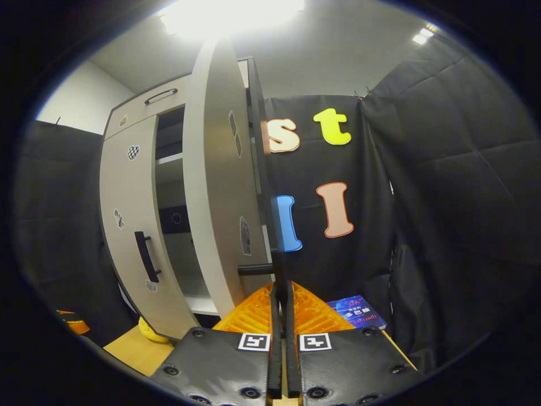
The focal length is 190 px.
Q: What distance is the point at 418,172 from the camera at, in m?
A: 0.564m
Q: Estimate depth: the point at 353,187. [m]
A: 0.909m
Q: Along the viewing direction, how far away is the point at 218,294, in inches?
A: 3.7in
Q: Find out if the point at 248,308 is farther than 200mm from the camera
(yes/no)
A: no
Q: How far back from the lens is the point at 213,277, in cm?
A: 9.5cm
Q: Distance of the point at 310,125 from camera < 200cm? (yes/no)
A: yes
